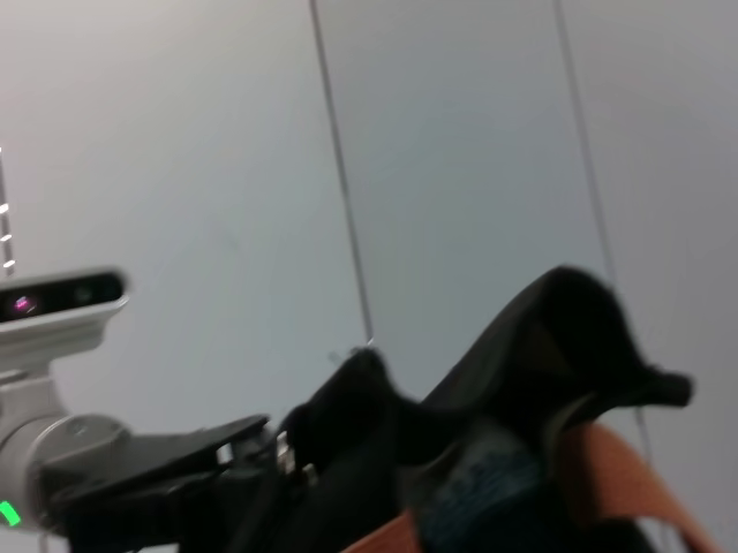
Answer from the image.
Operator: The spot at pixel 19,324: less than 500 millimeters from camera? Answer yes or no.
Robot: yes
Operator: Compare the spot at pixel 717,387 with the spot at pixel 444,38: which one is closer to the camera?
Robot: the spot at pixel 717,387
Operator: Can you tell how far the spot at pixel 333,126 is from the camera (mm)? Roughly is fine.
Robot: 855 millimeters
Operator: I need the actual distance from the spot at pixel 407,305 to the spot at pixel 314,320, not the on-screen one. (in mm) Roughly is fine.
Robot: 130 millimeters
